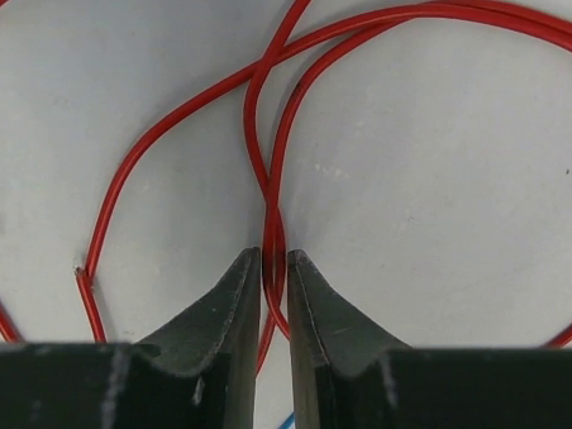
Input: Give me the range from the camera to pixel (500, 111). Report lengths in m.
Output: 0.142 meters
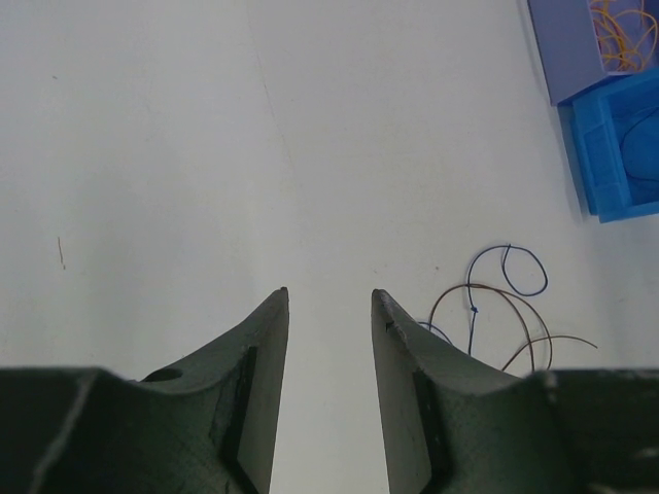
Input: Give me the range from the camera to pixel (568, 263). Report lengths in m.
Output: 0.479 meters
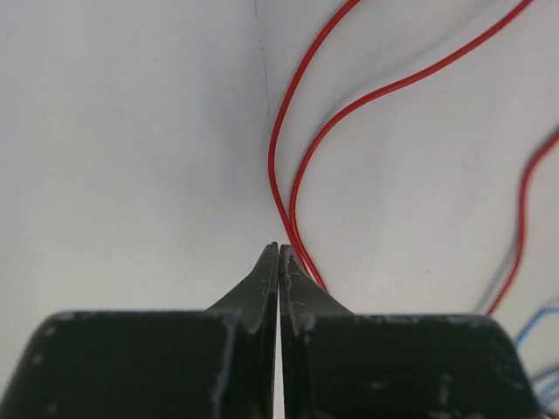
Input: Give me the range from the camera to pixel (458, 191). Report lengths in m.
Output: 0.167 meters
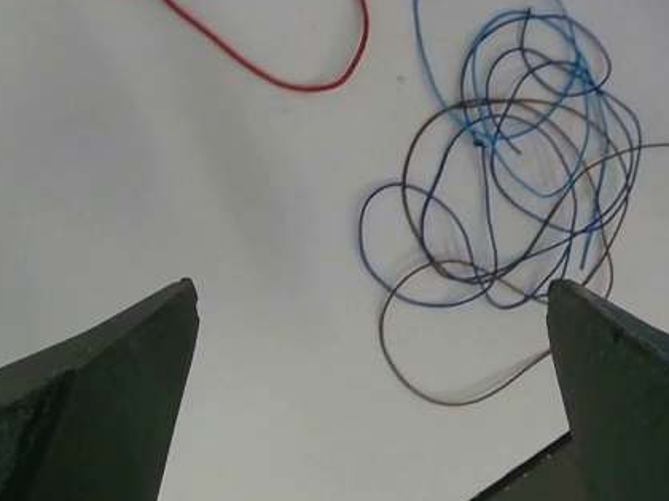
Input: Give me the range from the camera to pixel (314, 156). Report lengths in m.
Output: 0.337 meters
